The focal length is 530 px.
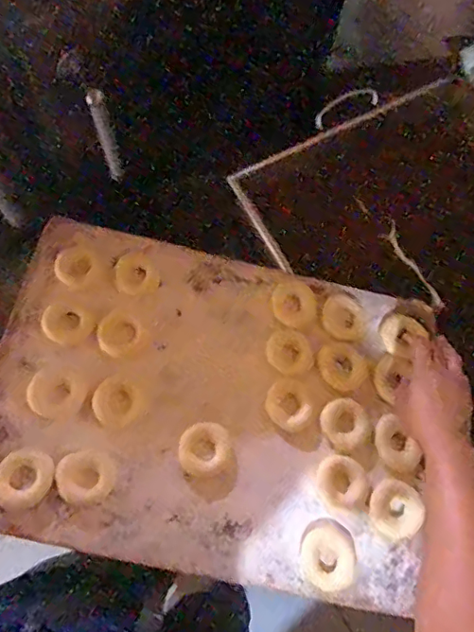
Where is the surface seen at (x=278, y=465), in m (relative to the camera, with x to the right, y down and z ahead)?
(0.054, 0.195, 0.696)

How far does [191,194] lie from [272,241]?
161 millimetres

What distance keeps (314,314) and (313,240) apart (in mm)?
257

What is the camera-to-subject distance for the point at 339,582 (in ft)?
2.13

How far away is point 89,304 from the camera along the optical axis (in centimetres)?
73.1

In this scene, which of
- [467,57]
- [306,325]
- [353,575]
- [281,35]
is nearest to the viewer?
[353,575]

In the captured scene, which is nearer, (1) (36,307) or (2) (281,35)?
(1) (36,307)

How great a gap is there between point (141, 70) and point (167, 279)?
314 millimetres

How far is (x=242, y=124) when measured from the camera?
87.4 centimetres

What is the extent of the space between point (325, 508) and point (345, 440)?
0.09m

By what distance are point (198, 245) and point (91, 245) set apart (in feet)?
0.65

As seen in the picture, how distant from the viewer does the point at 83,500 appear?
645 millimetres

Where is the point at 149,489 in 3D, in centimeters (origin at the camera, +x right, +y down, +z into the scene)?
(-11.0, 21.7, 66.8)

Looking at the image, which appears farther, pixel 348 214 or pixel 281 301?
pixel 348 214

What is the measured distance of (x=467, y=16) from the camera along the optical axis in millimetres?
926

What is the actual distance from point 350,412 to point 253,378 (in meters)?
0.14

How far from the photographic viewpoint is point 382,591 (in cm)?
65.3

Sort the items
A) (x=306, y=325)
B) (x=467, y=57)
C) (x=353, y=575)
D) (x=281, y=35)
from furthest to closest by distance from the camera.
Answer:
(x=467, y=57)
(x=281, y=35)
(x=306, y=325)
(x=353, y=575)

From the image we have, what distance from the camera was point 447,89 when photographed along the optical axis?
941mm

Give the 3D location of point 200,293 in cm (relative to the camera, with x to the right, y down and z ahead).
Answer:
(-5.4, -3.3, 77.2)

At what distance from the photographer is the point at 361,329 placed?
78.1cm

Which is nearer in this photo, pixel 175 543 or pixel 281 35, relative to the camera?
pixel 175 543

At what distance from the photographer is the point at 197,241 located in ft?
2.95
